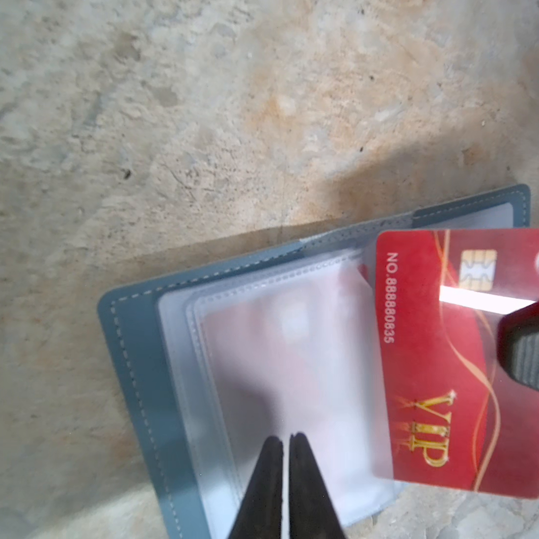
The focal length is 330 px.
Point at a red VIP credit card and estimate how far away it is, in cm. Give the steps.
Location: (473, 427)
Edges: (488, 229), (488, 492)
Span in pixels = 492 - 229 = 263 px
Real span ≈ 8.2 cm
Distance from the camera = focal length × real span / span in pixels = 330 × 8.2 / 263 = 10.3 cm
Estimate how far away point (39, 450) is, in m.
0.090
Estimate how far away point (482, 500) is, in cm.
16.5
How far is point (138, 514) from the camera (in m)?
0.103
